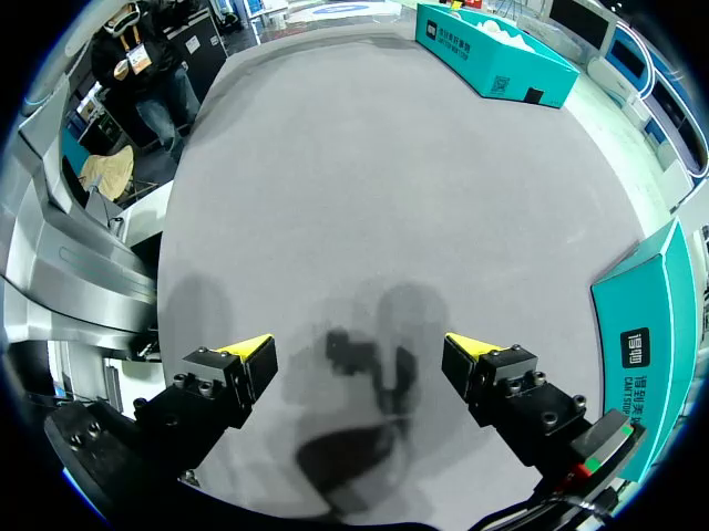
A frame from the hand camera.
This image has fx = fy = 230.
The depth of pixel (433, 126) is 31.6 cm.
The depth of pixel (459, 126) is 31.5 cm.
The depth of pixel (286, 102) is 36.4 cm.
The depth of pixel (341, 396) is 20.1 cm.
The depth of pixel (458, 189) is 27.3 cm.
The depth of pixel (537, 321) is 20.9 cm.
